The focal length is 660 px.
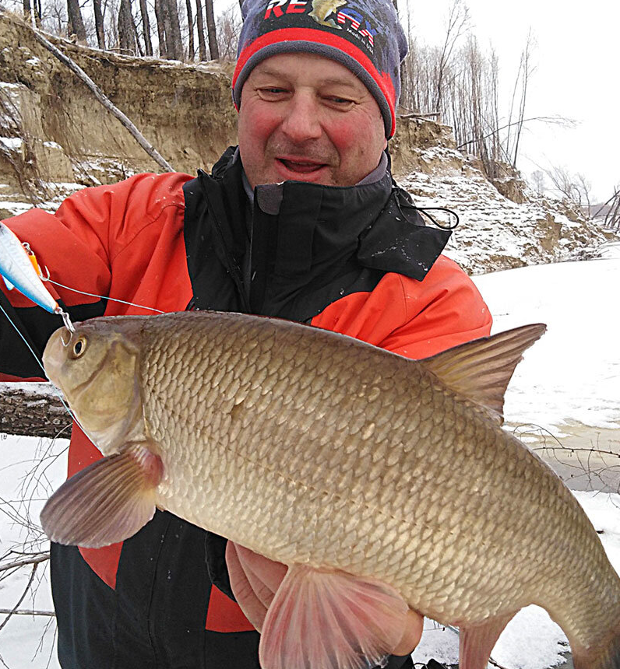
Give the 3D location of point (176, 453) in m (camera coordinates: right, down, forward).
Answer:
(-0.25, 0.22, 1.24)

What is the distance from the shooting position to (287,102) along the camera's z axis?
5.78 ft

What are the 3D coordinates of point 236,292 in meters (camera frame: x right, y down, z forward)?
(-0.19, -0.11, 1.73)

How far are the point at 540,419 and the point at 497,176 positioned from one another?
2112cm

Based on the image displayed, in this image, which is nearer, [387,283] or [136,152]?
[387,283]

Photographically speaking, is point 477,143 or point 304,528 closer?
point 304,528

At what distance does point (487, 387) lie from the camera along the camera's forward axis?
49.7 inches

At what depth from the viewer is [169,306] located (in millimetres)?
1703

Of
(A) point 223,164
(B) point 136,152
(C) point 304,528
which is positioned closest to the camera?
(C) point 304,528

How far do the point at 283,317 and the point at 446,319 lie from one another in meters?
0.41

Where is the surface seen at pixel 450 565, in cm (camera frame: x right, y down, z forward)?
(25, 41, 117)

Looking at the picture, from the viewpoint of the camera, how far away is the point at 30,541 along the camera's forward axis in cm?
353

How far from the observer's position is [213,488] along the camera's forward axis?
1.20 m

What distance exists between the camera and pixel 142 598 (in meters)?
1.53

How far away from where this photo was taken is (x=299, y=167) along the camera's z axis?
5.84 ft

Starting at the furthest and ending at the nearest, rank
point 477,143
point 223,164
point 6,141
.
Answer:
point 477,143 → point 6,141 → point 223,164

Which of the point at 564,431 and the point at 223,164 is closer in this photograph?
the point at 223,164

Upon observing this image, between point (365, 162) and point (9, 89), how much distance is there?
9056 millimetres

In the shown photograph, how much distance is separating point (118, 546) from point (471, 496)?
886mm

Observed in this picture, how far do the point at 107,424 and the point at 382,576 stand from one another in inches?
23.4

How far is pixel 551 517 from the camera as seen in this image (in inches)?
48.8

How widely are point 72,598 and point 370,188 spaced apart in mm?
1331

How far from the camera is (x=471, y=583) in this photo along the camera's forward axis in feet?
3.89
